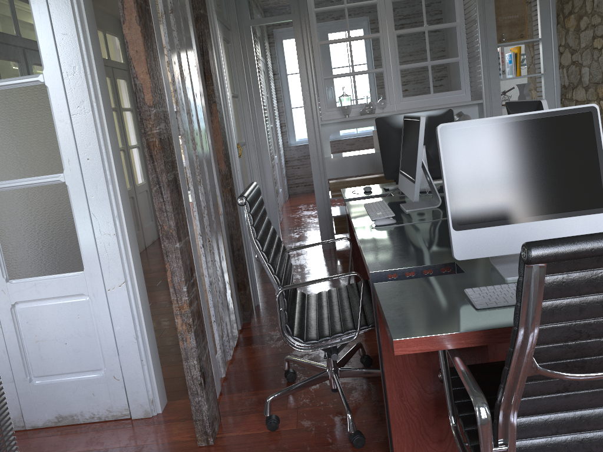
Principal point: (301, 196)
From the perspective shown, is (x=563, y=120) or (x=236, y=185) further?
(x=236, y=185)

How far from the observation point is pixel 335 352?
2.13 metres

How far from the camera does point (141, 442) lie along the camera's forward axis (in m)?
2.26

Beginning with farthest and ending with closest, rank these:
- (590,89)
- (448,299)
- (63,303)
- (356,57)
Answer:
1. (356,57)
2. (590,89)
3. (63,303)
4. (448,299)

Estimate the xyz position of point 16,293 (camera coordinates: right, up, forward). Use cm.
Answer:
(-130, -44, 237)

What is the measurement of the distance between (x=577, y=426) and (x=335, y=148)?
7593mm

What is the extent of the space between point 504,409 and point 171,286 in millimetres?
1352

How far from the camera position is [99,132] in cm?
225

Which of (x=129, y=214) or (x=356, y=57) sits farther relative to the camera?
(x=356, y=57)

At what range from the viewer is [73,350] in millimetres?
2423

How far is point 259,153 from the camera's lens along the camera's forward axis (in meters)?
4.84

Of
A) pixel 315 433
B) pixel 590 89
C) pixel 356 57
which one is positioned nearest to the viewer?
pixel 315 433

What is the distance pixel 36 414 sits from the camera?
8.10 ft

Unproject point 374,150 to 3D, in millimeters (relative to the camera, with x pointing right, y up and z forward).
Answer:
(704, 441, 5010)

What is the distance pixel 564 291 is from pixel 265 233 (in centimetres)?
140

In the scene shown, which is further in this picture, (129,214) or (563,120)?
(129,214)

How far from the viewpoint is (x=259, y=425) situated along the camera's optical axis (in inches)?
89.3

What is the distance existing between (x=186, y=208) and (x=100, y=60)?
75cm

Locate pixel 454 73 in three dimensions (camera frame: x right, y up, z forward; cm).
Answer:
(148, 120, 505)

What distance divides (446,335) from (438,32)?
4.30 m

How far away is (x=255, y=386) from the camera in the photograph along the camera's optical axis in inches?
102

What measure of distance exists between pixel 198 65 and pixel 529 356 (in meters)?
2.53

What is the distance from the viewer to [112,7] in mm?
5712
